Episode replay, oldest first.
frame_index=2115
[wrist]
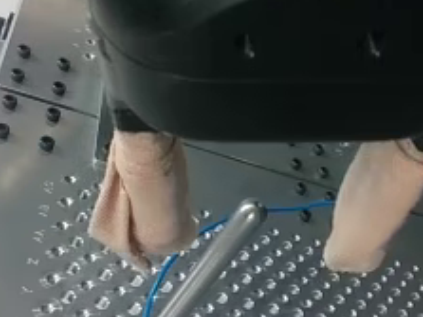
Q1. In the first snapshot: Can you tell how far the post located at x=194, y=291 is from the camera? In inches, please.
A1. 10.1 inches

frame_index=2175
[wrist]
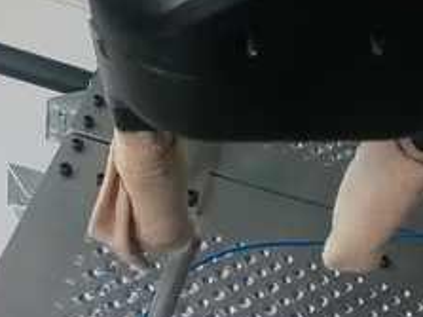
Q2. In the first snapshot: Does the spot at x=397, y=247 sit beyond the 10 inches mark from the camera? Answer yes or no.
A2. yes

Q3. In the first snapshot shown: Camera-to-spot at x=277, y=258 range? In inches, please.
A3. 17.0 inches

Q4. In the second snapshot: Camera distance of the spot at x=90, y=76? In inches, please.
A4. 23.3 inches

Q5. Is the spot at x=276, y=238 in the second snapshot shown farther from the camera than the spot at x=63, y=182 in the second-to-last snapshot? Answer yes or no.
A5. yes

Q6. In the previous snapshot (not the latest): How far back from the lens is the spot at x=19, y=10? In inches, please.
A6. 19.6 inches

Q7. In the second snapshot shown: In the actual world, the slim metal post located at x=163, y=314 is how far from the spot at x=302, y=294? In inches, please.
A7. 7.0 inches

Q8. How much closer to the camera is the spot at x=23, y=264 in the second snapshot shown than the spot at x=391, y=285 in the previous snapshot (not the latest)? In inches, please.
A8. 2.7 inches

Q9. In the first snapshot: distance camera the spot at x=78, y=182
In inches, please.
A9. 15.8 inches

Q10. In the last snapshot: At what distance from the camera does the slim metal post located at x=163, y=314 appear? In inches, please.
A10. 11.2 inches

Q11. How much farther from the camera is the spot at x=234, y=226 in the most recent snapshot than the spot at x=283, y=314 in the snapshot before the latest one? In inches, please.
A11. 2.7 inches

